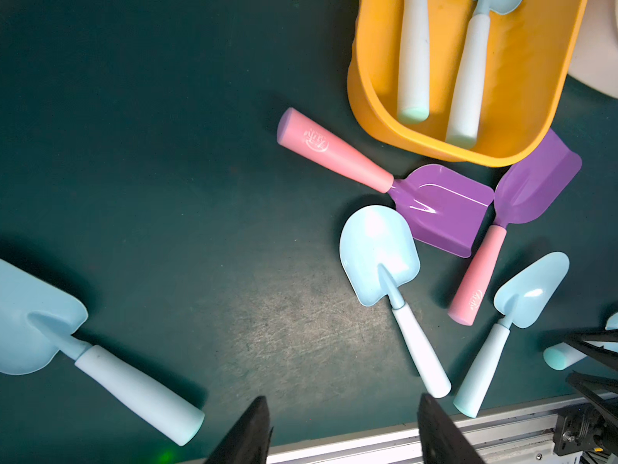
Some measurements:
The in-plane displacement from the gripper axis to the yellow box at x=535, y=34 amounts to 15.9cm to the right and 13.6cm up.
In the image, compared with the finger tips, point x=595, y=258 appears higher.
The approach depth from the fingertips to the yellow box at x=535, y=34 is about 20.5cm.
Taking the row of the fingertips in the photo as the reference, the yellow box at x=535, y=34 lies above it.
